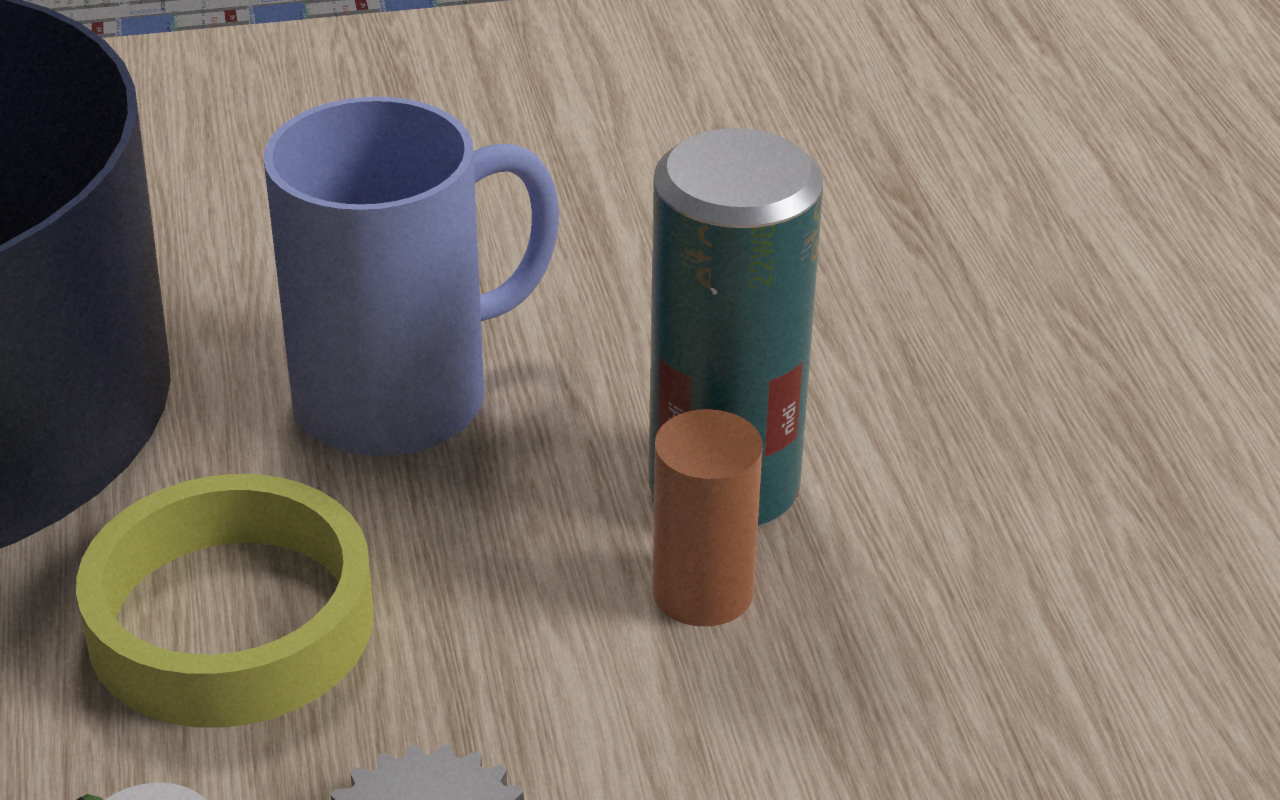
the point at x=672, y=399 z distance from camera (cm)	71
est. distance the cylinder at pixel x=705, y=516 to the can at pixel x=736, y=293 (cm)	7
the cylinder at pixel x=705, y=516 depth (from camera) (cm)	68
the mug at pixel x=390, y=268 z distance from camera (cm)	72
